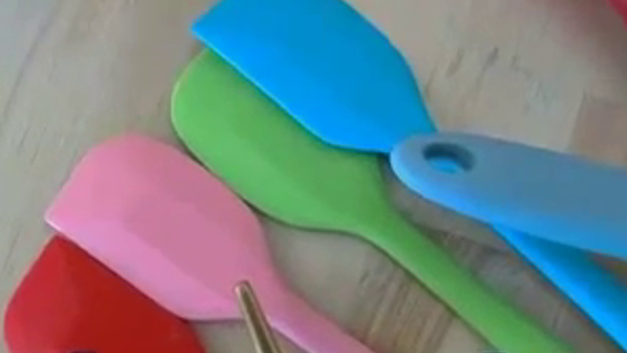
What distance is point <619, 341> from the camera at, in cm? 18.2 cm
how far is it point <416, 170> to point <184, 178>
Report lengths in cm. 6.6 cm
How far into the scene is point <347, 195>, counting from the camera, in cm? 18.8 cm
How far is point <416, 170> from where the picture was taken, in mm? 161 mm
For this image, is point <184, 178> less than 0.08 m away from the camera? no
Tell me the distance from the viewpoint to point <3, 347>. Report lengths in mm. 182 mm
